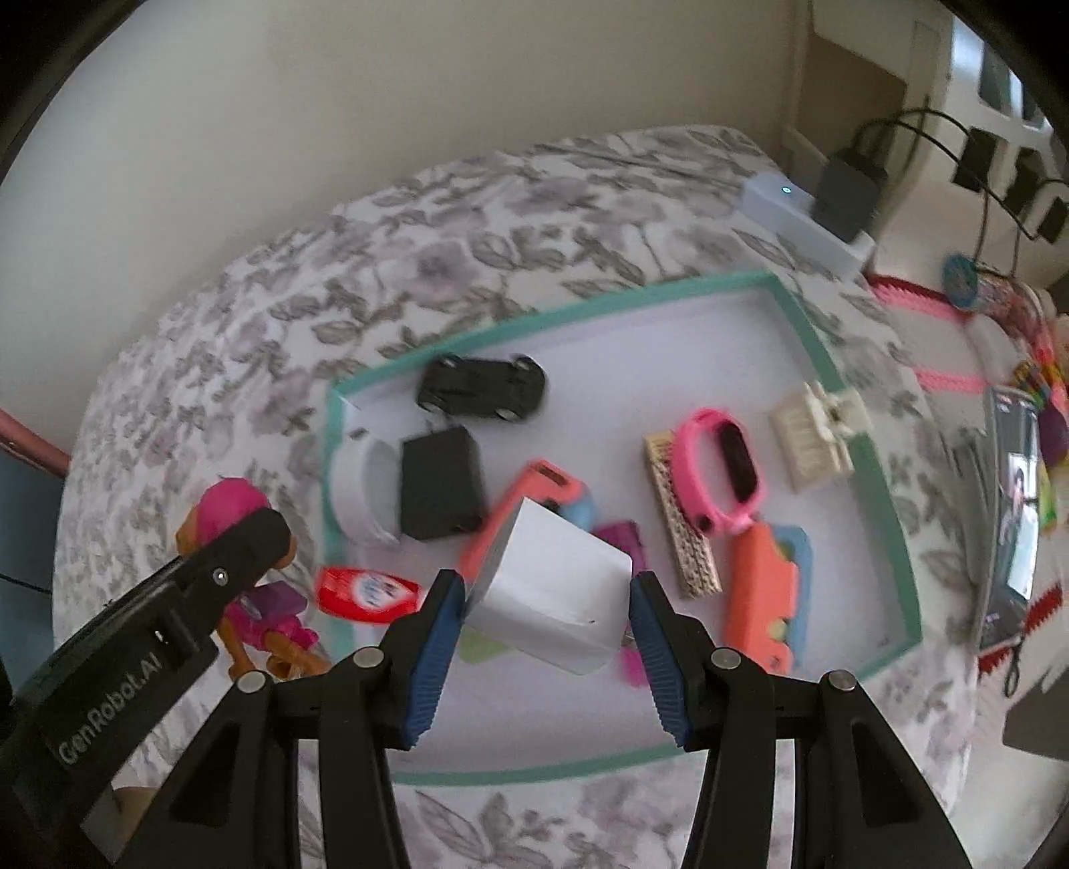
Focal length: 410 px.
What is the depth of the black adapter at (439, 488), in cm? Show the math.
True span ~ 5.4 cm
Opposite edges: (430, 433), (447, 537)
Span in the image = sqrt((447 - 430)**2 + (537 - 433)**2) = 105 px
Depth = focal length * true span / span in the image = 410 * 5.4 / 105 = 21.1 cm
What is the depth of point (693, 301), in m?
0.223
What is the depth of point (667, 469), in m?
0.184
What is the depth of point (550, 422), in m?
0.227
